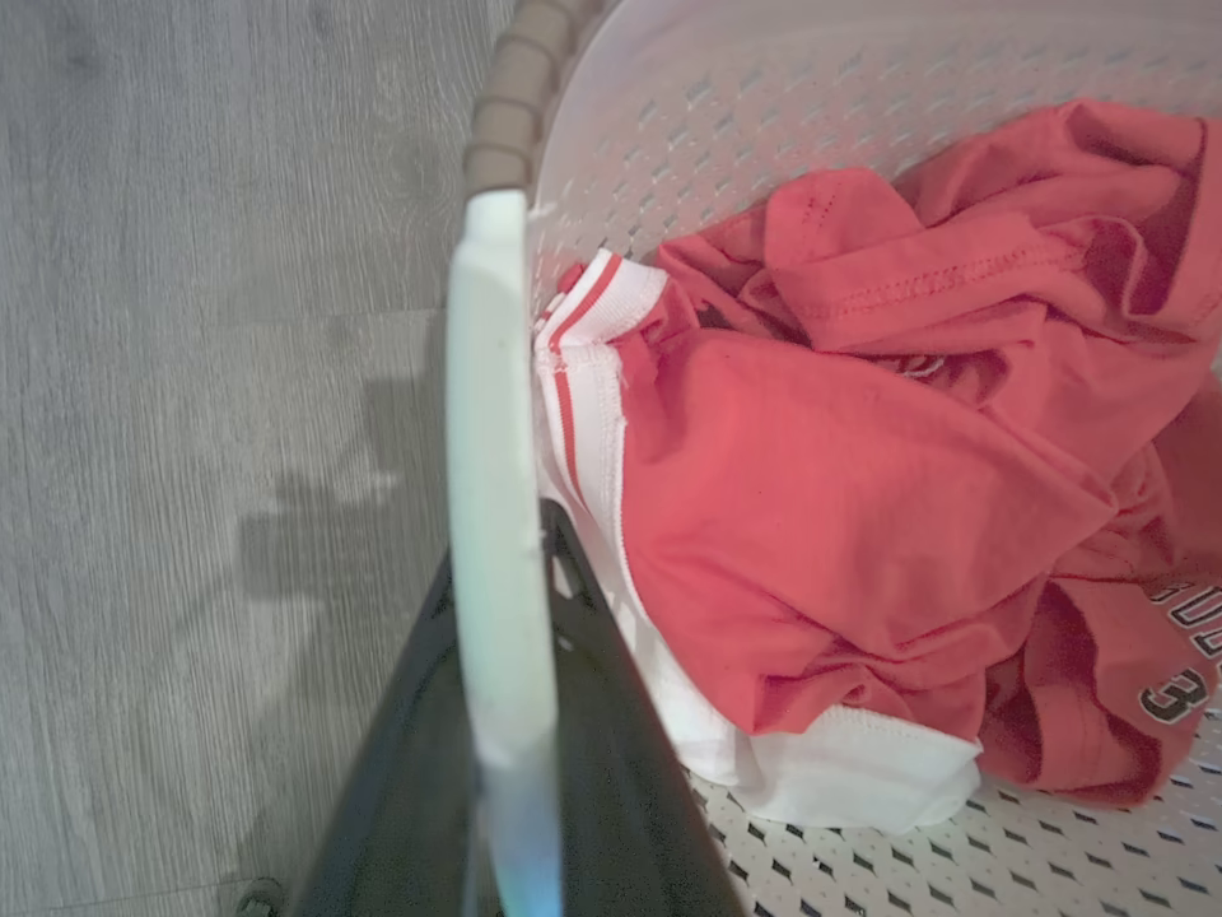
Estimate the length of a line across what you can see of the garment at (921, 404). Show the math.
True size ≈ 16.2 cm
Opposite edges: (864, 711), (972, 139)
Size in pixels = sqrt((972 - 864)^2 + (711 - 139)^2) = 582 px
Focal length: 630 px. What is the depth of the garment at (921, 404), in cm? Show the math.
Distance from the camera = focal length * true size / size in pixels = 630 * 16.2 / 582 = 17.5 cm
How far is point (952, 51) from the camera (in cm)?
14.1
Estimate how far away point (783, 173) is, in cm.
16.8
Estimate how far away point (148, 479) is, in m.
0.34
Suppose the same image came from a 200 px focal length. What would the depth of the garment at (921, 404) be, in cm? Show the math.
Distance from the camera = focal length * true size / size in pixels = 200 * 16.2 / 582 = 5.6 cm
